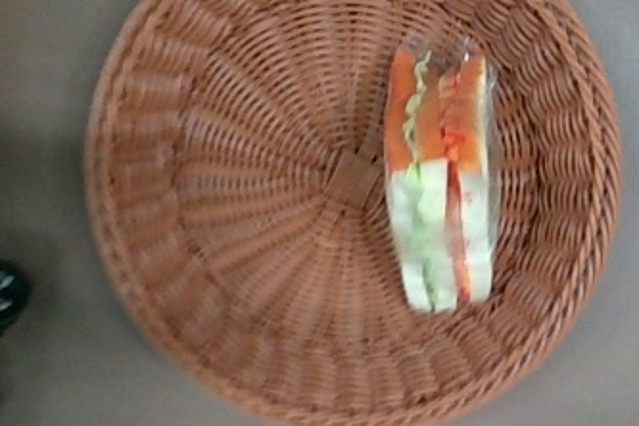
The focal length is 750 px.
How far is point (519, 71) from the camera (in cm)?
42.3
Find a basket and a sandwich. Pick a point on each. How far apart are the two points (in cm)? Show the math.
Basket: pixel (198, 225), depth ≈ 45.7 cm
Sandwich: pixel (440, 177), depth ≈ 33.8 cm
Offset in the image plane ≈ 13.8 cm
Depth offset = 45.7 - 33.8 = 11.9 cm
Straight-line distance = sqrt(offset in the image plane^2 + depth offset^2) = sqrt(13.8^2 + 11.9^2) = 18.2 cm
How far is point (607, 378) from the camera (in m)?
0.490
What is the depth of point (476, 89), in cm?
37.2
